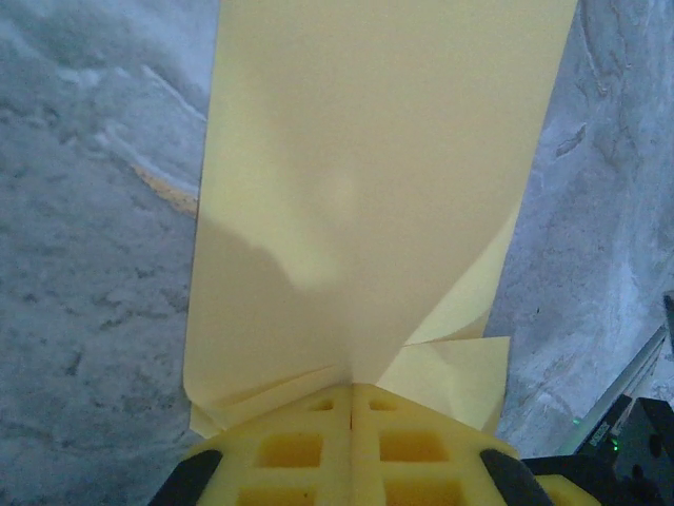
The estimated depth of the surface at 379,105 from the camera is 3.0 inches.
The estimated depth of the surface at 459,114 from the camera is 3.6 inches.
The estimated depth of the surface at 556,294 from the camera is 7.1 inches.
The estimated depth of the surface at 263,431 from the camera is 2.8 inches.
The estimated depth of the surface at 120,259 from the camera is 2.1 inches.
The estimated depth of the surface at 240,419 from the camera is 2.9 inches.
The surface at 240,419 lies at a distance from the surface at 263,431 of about 0.2 inches.
